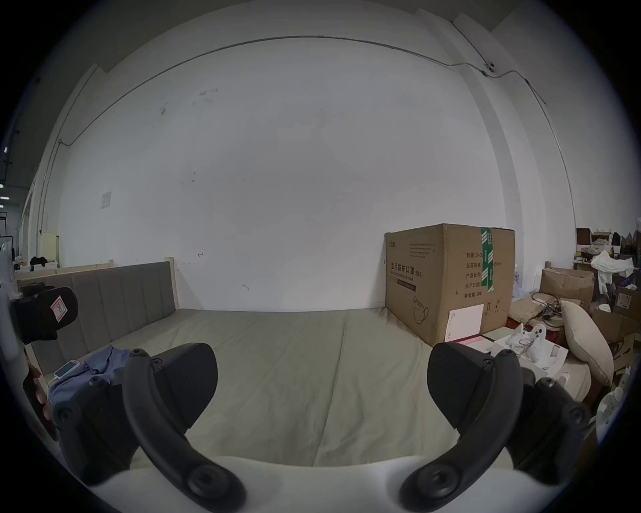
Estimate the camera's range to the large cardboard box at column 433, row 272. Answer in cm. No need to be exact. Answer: Roughly 69 centimeters.
